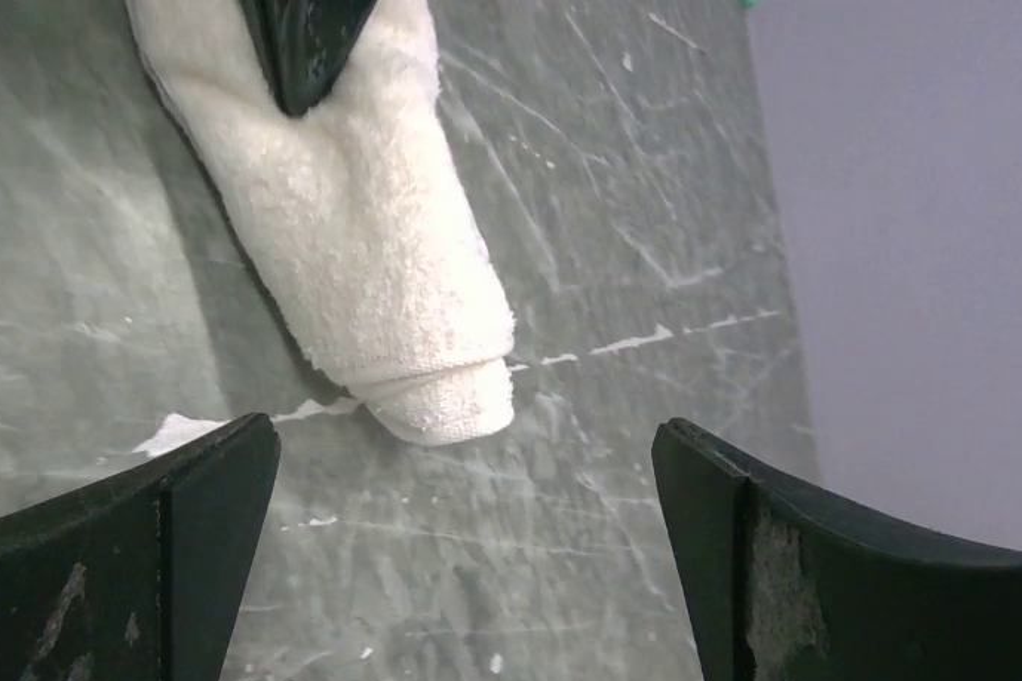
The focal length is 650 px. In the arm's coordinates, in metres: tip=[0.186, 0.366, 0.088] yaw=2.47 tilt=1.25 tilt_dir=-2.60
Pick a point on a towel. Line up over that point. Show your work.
Towel: at (338, 186)
Where the gripper would land: (285, 451)
Error right in the image ≈ -0.016 m (measured parallel to the ground, though from here the point appears right of the landing spot)
Error up in the image ≈ 0.069 m
Image right, in the arm's axes = (cos(yaw), sin(yaw)) = (cos(2.47), sin(2.47)) = (-0.783, 0.622)
Image up, in the arm's axes = (-sin(yaw), cos(yaw)) = (-0.622, -0.783)
Move = error right · image right + error up · image up = -0.016 · (-0.783, 0.622) + 0.069 · (-0.622, -0.783) = (-0.030, -0.064) m
Target = tip + move = (0.186, 0.366) + (-0.030, -0.064) = (0.156, 0.302) m
Distance to move = √((-0.030)² + (-0.064)²) = 0.071 m
Lined up already (within 0.02 m)? 0.071 ≥ 0.02, so no
